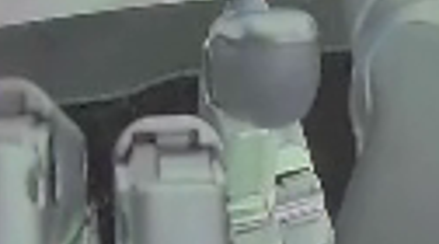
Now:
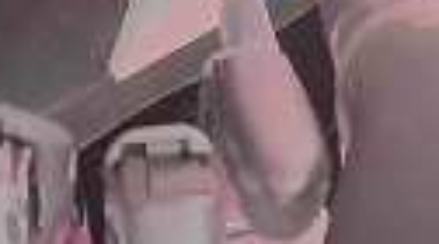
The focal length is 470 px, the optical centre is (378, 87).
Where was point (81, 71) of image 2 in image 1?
out of view
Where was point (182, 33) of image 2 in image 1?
[32, 1]
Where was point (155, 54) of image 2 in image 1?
out of view
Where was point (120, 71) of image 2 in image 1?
out of view
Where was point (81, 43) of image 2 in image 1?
out of view
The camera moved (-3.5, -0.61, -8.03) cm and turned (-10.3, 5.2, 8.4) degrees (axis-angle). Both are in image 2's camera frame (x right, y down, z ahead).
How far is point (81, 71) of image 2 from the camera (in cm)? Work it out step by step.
Same point in image 1: out of view, so can't triangulate
Depth by eye ≈ 14.9 cm
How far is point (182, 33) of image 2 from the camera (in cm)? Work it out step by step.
Same point in image 1: (32, 1)
Lens distortion: too large to triangulate
Depth by eye ≈ 18.2 cm
